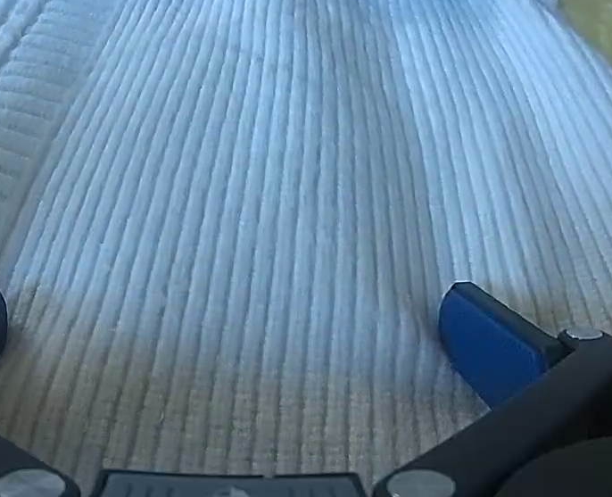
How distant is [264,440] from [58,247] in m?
0.07

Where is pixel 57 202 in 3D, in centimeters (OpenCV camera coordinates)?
(-6.5, -1.1, 16.6)

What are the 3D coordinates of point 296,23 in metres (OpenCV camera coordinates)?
(-0.003, -0.081, 0.230)

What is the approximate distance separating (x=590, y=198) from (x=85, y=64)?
0.17 metres

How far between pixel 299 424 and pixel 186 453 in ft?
0.08

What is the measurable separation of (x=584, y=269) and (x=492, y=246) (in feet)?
0.08

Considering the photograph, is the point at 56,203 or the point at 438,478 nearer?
the point at 438,478

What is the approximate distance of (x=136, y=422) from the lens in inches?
5.05

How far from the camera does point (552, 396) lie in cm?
7.9

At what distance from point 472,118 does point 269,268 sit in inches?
3.52

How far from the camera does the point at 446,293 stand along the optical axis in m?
0.16

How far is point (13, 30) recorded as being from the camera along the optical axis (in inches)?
8.72

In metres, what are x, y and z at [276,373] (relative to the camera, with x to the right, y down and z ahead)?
(-0.006, 0.027, 0.139)

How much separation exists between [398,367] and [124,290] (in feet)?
0.21

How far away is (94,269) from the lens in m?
0.15

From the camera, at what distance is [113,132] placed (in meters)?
0.19

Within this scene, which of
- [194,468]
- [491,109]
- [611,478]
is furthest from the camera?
[491,109]

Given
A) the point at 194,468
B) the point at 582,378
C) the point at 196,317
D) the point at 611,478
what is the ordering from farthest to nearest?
1. the point at 196,317
2. the point at 194,468
3. the point at 582,378
4. the point at 611,478

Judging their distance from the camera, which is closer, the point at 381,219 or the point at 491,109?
the point at 381,219

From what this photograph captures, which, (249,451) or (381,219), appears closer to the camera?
(249,451)

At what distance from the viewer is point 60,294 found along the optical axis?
147 millimetres

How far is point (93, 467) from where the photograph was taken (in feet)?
0.39

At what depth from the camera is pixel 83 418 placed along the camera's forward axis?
12.7 centimetres
